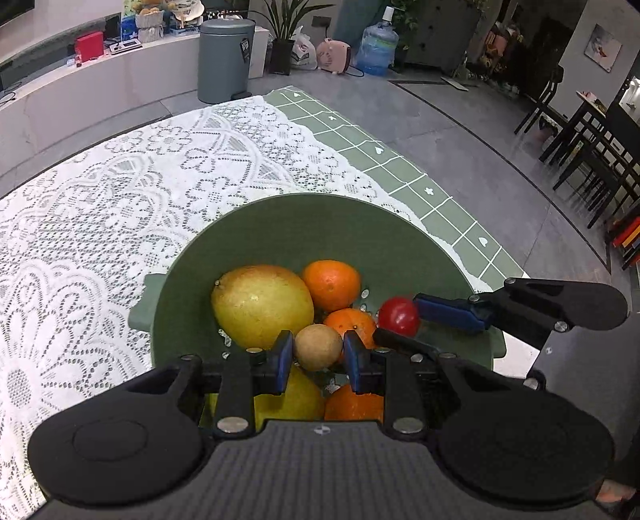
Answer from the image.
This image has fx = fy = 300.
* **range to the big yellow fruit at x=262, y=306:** 173 mm.
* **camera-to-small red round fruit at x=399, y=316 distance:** 185 mm.
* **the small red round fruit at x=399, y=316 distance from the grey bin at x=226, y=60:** 1341 mm.
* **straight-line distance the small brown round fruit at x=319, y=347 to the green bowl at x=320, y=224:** 105 mm.
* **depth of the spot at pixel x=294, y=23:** 1320 mm.
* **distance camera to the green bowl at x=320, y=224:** 218 mm.
